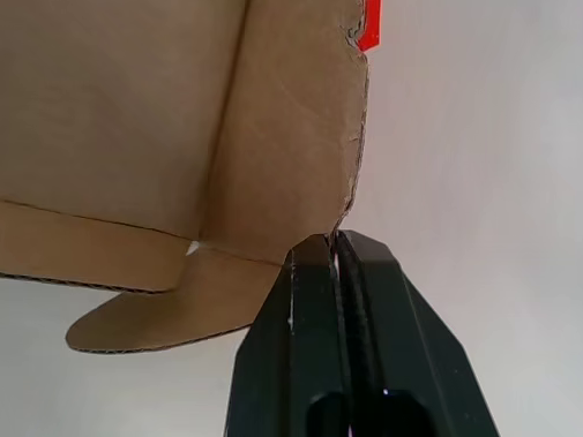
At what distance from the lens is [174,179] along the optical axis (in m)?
0.142

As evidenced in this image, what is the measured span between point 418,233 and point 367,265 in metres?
0.059

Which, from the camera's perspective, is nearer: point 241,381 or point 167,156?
point 241,381

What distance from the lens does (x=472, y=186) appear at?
0.131 metres

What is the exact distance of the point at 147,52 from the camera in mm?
141

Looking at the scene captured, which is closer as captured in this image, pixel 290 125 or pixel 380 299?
pixel 380 299

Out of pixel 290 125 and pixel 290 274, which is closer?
pixel 290 274

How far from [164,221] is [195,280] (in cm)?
2.6

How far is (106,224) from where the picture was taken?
13.5cm

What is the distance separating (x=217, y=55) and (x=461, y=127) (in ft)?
0.260

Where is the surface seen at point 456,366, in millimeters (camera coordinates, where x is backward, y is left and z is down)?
(-61, -23, 20)

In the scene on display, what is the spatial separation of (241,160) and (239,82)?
0.027m

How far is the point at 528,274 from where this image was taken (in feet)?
0.415

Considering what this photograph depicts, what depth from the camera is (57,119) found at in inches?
5.18

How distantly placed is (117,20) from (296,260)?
0.339 ft

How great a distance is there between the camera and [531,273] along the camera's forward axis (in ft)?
0.415

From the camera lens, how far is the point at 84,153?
0.442 feet

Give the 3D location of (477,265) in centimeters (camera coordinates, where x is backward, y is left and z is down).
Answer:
(-12.8, -5.3, 1.4)

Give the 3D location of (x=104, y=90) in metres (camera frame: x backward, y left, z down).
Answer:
(-0.137, 0.056, -0.038)

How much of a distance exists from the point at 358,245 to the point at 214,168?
7.2 centimetres

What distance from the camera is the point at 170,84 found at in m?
0.142
